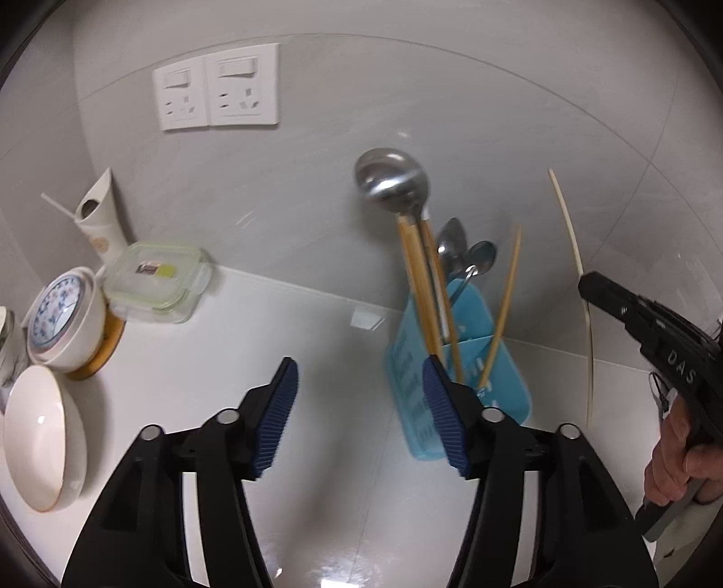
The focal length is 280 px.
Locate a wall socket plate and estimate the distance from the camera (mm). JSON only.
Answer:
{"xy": [217, 91], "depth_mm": 197}

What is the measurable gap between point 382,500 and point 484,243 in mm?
288

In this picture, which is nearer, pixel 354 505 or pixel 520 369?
pixel 354 505

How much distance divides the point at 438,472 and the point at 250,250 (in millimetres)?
384

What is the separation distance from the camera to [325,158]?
0.25m

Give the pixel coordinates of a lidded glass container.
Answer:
(156, 281)

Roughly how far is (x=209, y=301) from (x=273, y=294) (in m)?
0.10

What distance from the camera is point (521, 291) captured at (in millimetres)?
320

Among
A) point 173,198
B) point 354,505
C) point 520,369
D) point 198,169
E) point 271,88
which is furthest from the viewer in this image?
point 520,369

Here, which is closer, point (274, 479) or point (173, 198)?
point (274, 479)

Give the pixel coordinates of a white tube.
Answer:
[100, 222]

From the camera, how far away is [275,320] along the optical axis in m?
0.37

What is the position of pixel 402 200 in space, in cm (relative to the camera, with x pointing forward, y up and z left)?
(20.2, 7.4, -3.3)

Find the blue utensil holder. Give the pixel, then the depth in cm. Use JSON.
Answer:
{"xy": [410, 384], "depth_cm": 27.2}

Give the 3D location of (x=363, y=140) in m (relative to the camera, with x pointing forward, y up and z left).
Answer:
(0.230, 0.145, -0.004)

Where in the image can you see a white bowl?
(41, 434)

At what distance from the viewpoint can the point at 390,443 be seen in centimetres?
28.7

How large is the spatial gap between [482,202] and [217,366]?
0.37 meters

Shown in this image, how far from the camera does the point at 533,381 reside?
0.35 m

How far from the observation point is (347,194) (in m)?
0.28

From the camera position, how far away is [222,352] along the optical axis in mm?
333

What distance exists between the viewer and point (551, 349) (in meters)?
0.39

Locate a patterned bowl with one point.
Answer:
[63,317]
